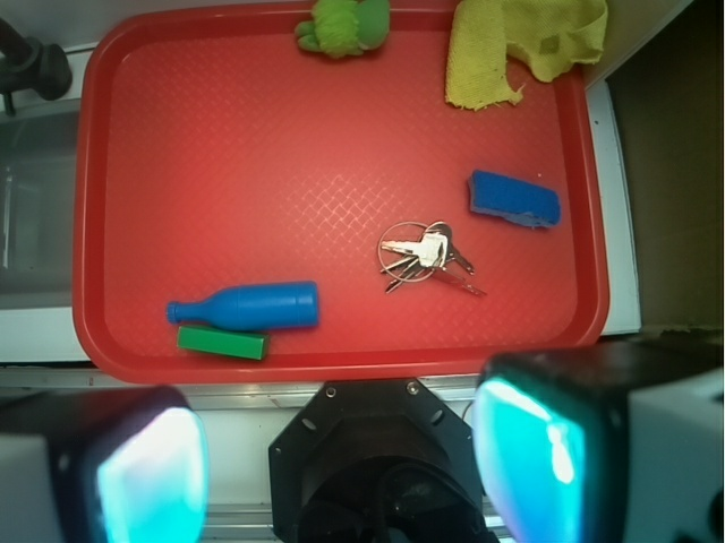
Input: I want to know how far the yellow cloth at [520, 44] is from the camera. In centimeters, please. A rough figure will do.
Output: 28
Input: Judging from the image, how far is pixel [363, 144] from pixel [197, 309], in centimeters? A rough figure will do.
Output: 17
Input: the depth at the blue bottle at [250, 306], in centimeters? A rough figure will do.
Output: 25
Input: Looking at this photo, what's the depth of the flat blue sponge at [513, 199], in centimeters? A rough figure will do.
Output: 27
Input: Find the distance between the red tray at [97, 170] and the camera. In centimeters, please. A rough figure will do.
Output: 28
Input: What's the distance to pixel [190, 233] from the camera position, in centimeters? A rough figure will do.
Output: 28
Input: What's the range from the camera to the green block at [222, 343], in centimeters? A rough figure will do.
Output: 26
